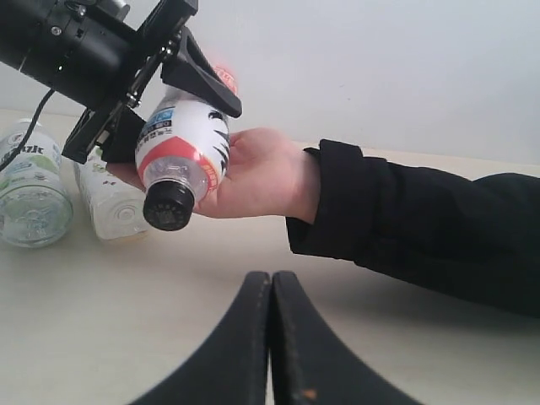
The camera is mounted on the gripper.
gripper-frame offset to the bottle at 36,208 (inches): left: 7.8, down: 2.9, forward: 9.3
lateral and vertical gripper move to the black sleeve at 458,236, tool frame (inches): right: 5.5, down: 2.7
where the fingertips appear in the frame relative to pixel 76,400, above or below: above
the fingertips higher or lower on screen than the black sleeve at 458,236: lower
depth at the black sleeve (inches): 11.9
